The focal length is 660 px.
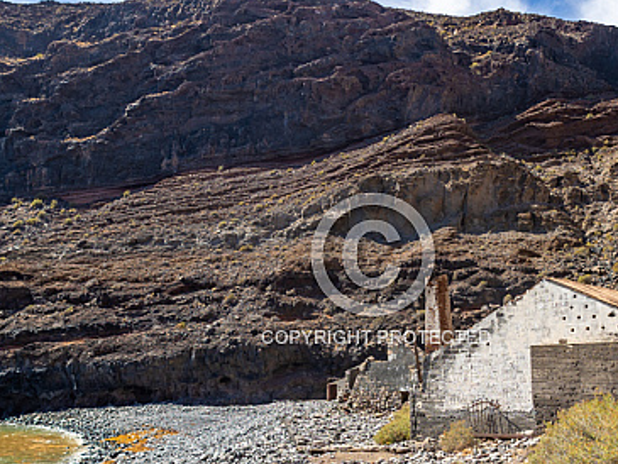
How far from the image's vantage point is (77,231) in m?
65.6

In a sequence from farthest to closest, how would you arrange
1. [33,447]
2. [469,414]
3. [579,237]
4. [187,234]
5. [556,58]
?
[556,58], [187,234], [579,237], [33,447], [469,414]

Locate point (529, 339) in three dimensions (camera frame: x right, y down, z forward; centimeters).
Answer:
(483, 235, 1379)

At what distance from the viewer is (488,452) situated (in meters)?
12.5

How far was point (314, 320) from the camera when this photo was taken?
1670 inches

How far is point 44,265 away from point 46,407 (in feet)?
48.5

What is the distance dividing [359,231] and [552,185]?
15.9 m

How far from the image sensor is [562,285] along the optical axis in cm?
1369

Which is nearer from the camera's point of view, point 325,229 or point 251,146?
point 325,229

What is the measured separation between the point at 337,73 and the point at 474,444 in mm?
68365

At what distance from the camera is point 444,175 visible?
165ft

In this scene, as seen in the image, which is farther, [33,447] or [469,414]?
[33,447]

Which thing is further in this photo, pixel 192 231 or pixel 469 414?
pixel 192 231

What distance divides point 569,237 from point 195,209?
115ft

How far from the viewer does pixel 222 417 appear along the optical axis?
33224 mm

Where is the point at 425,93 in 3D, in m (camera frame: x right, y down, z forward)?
(13.16, -15.10, 72.43)

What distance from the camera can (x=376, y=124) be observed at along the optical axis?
240 ft

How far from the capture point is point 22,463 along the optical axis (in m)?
24.0

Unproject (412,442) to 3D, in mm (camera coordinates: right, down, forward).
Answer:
(2537, 5102, 15446)

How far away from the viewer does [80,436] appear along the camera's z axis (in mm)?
32418

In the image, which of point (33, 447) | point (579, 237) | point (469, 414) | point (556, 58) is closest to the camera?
point (469, 414)

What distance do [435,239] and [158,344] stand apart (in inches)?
797

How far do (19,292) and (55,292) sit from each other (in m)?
2.66
